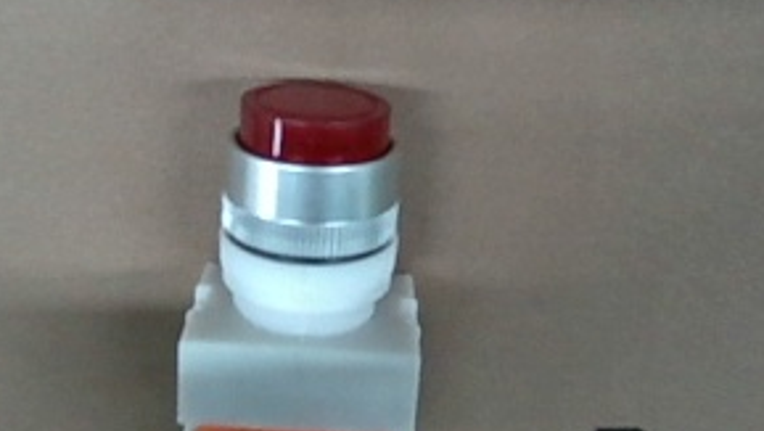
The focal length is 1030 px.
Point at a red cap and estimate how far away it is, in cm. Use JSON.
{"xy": [297, 120], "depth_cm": 15.0}
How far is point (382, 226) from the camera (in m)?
0.155
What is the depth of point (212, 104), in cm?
17.2
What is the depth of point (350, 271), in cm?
15.3
